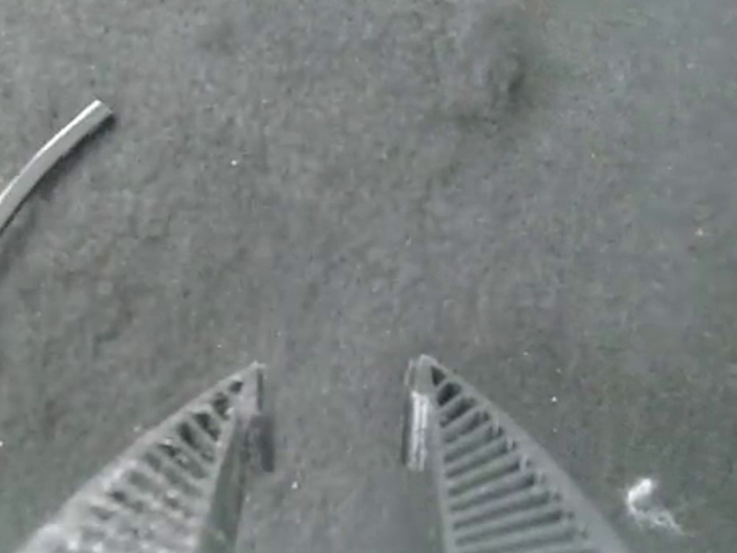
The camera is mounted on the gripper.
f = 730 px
Is point (431, 4) more in the foreground than point (157, 466)?
=> no
Q: distance between point (307, 68) and point (431, 4)?
=> roughly 1.4 inches
Check which of point (307, 68) and point (433, 399) is farther from the camera.
=> point (307, 68)
What's the depth of point (287, 49) in this frame?
=> roughly 7.4 inches
Find the distance between point (499, 360) and the camera.
=> roughly 6.5 inches
Calculate the distance from point (337, 308) to point (157, 466).
=> roughly 2.9 inches
